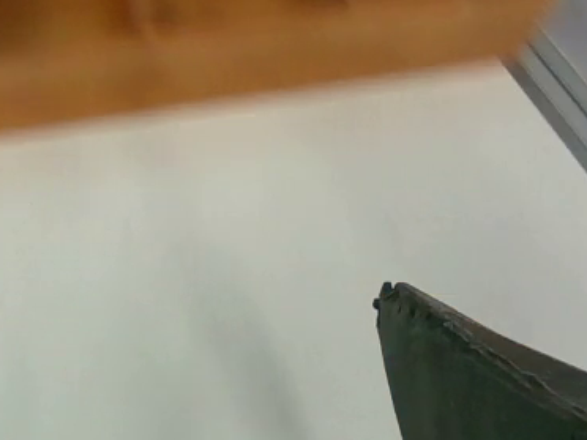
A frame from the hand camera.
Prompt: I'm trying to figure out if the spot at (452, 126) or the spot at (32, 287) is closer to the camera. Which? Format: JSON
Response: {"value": "spot at (32, 287)"}

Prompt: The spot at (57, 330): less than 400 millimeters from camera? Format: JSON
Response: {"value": true}

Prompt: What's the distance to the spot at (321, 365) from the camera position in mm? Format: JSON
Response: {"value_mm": 264}

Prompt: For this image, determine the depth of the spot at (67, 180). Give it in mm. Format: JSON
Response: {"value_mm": 286}

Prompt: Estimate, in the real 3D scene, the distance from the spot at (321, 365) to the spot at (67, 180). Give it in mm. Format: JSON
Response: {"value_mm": 132}

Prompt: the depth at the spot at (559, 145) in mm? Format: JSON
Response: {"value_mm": 323}

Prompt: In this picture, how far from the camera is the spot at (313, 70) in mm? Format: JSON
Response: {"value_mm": 304}

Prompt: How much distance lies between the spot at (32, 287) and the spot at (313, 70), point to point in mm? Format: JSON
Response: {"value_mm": 152}

